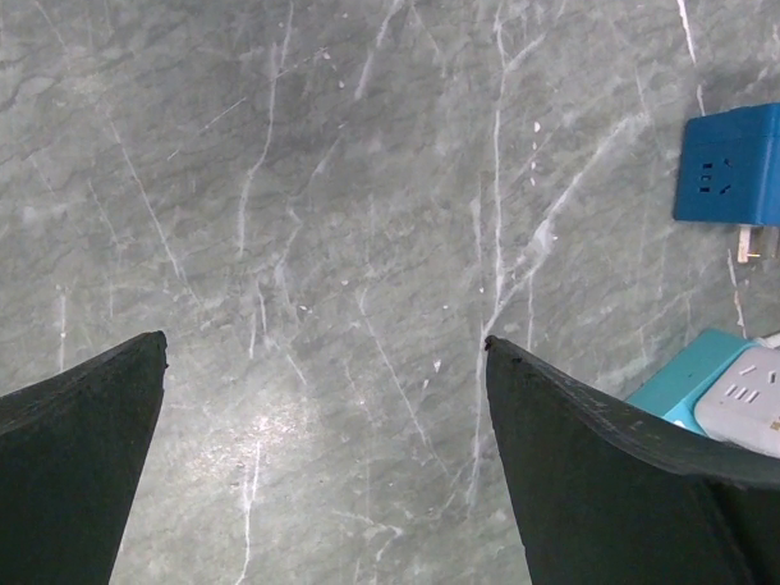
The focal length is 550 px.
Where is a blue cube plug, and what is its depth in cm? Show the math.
Position in the image: (775, 156)
Edge pixels: (769, 225), (778, 104)
Size in the image = √((778 − 769)² + (225 − 104)²) = 121 px
Actual size ≈ 5.8 cm
Depth = focal length × actual size / size in the image = 550 × 5.8 / 121 = 26.4 cm
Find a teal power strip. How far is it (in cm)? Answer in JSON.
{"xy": [669, 396], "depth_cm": 31.3}
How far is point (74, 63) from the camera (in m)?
0.272
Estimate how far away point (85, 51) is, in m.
0.272
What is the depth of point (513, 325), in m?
0.322
